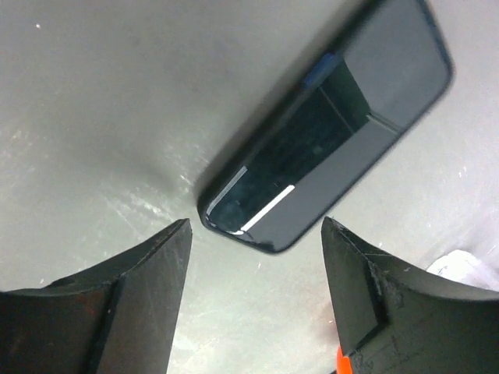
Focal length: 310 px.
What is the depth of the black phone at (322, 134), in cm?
15.7
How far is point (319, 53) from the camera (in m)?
0.143
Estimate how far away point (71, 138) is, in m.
0.129
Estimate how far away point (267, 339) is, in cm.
28.7
